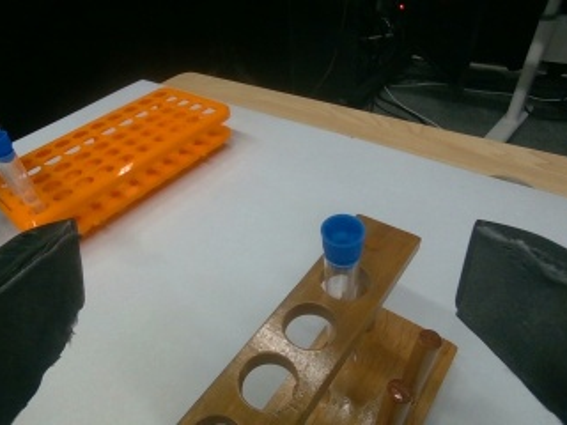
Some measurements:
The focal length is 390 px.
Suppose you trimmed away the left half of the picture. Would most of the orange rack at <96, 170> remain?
no
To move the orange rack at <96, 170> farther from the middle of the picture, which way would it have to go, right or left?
left
